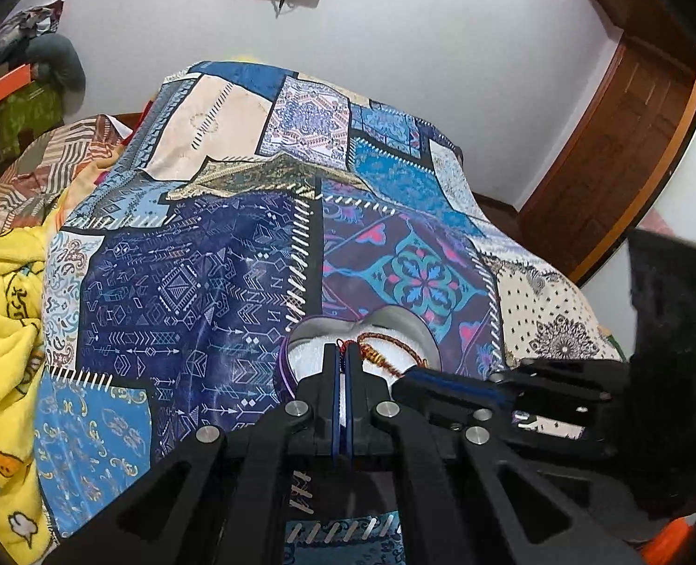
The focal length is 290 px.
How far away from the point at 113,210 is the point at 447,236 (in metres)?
0.364

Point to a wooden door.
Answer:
(623, 157)

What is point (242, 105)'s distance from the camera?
44.0cm

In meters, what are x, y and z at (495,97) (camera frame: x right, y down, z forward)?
(0.865, -1.074, 1.243)

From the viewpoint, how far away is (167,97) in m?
0.353

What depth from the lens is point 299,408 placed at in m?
0.079

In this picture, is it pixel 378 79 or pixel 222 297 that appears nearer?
pixel 222 297

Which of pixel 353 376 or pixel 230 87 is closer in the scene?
pixel 353 376

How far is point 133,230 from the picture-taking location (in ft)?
0.671

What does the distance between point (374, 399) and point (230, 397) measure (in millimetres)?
97

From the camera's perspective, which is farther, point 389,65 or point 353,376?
point 389,65

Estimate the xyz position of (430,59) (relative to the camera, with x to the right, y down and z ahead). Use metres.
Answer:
(0.415, -1.099, 1.052)

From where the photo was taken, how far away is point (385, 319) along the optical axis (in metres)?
0.181

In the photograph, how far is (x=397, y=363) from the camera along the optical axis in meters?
0.168

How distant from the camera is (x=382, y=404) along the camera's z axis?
83 mm

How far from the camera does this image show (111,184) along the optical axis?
0.238 meters

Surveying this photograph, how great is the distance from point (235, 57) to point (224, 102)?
2.809 ft

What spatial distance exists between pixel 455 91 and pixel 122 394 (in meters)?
1.707
